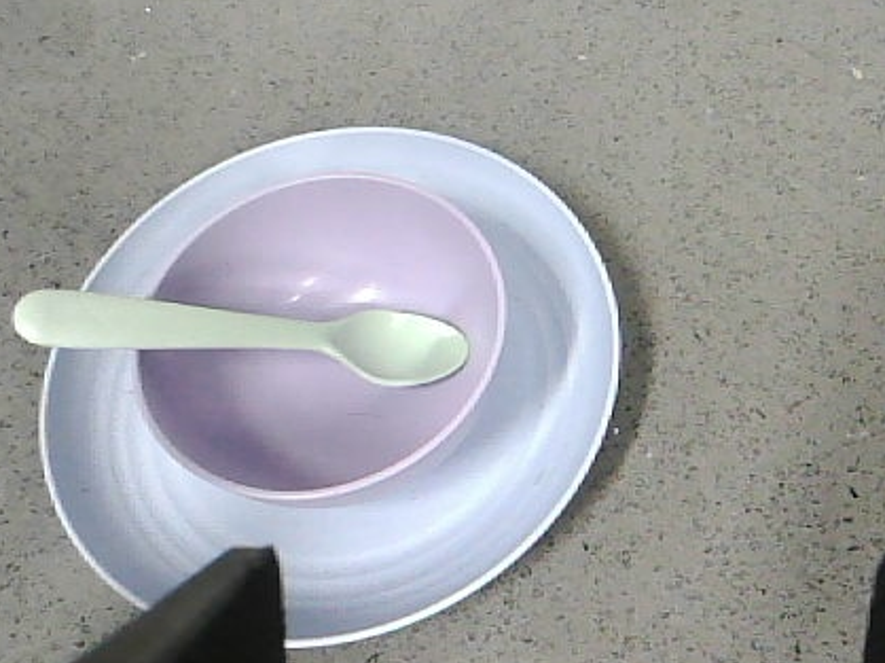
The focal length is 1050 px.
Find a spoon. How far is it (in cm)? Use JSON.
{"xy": [388, 346], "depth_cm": 40.6}
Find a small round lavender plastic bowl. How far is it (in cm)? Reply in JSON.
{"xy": [284, 428], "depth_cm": 40.1}
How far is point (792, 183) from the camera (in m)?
0.456
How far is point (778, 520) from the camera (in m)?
0.384
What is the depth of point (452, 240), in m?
0.396
